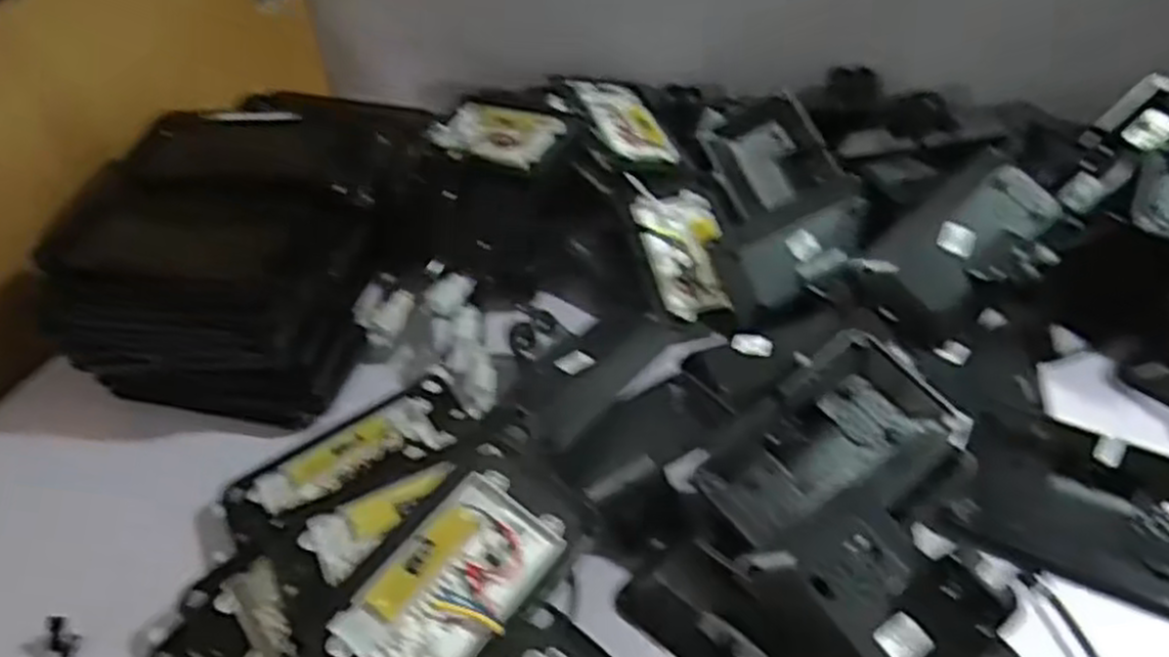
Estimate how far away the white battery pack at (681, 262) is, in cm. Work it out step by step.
Edge pixels: (641, 185), (689, 322)
Actual size ≈ 11.9 cm
Apparent size = √((689 − 641)² + (322 − 185)²) = 145 px
Focal length ≈ 820 px
Distance from the camera = focal length × actual size ÷ apparent size = 820 × 11.9 ÷ 145 = 67.3 cm
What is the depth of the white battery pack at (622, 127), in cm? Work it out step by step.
Edge pixels: (565, 81), (680, 161)
Actual size ≈ 13.3 cm
Apparent size = √((680 − 565)² + (161 − 81)²) = 140 px
Distance from the camera = focal length × actual size ÷ apparent size = 820 × 13.3 ÷ 140 = 77.9 cm
